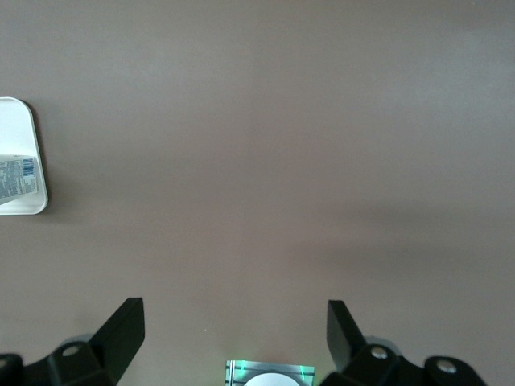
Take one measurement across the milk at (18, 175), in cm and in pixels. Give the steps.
Physical size ≈ 7.3 cm
Edges: (18, 156), (18, 196)
Size in pixels = 196 - 156 = 40 px
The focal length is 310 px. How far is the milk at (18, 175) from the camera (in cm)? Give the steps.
Depth = focal length * physical size / size in pixels = 310 * 7.3 / 40 = 56.6 cm
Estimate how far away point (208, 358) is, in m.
0.681
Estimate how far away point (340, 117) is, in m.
0.556
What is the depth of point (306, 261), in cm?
62.1
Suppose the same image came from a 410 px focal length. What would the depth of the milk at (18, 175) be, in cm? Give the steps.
Depth = focal length * physical size / size in pixels = 410 * 7.3 / 40 = 74.8 cm
